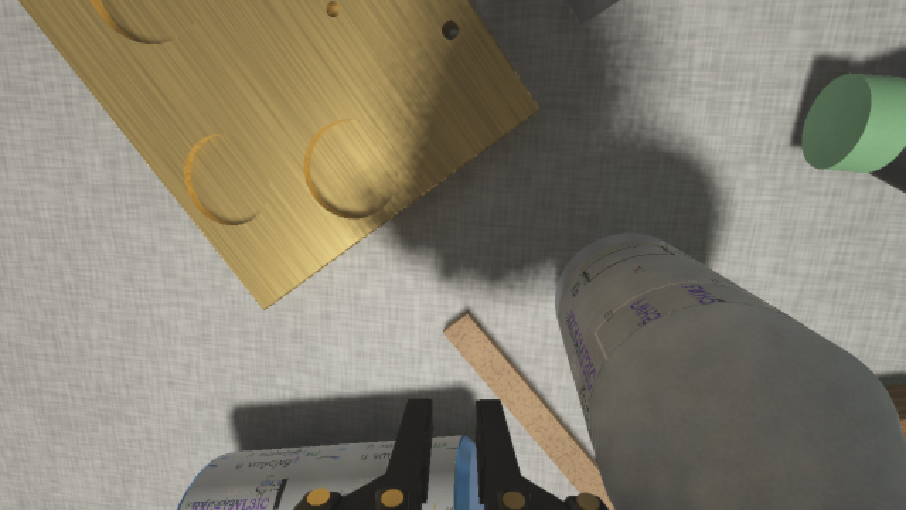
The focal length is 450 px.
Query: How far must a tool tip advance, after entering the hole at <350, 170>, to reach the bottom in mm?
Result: 6
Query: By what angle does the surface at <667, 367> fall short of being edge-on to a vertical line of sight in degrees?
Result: 30
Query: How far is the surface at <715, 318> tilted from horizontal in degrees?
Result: 90
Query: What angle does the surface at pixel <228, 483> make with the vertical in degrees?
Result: 15
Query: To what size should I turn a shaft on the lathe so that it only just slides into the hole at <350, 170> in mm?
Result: 39
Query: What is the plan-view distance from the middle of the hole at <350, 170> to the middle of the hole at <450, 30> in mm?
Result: 64
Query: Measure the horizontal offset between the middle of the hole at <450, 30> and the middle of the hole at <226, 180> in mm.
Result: 109
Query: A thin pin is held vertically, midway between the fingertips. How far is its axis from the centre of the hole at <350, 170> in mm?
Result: 84
